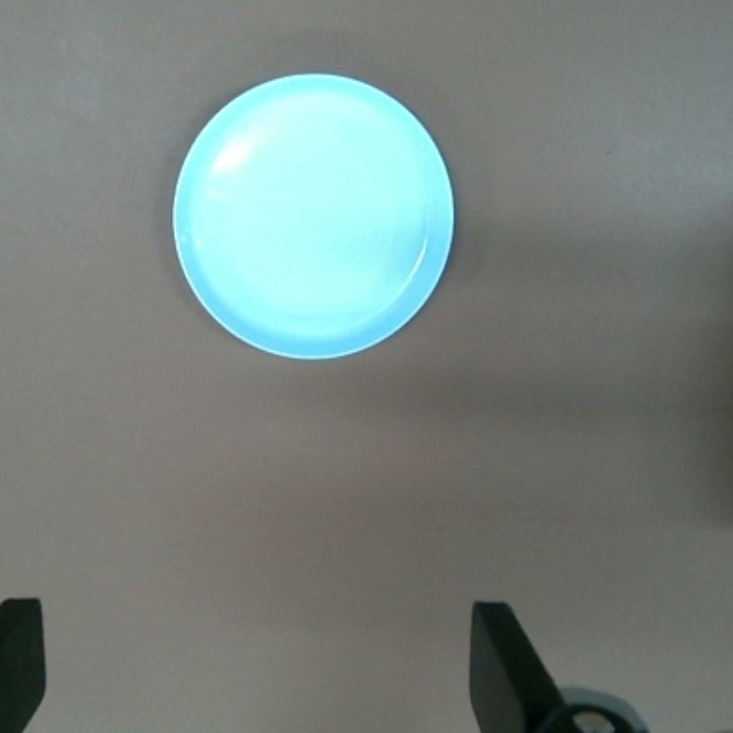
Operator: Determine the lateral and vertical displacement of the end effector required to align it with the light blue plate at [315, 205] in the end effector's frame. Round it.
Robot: right 2 centimetres / up 14 centimetres
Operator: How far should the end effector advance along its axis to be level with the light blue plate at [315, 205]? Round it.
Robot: 34 centimetres
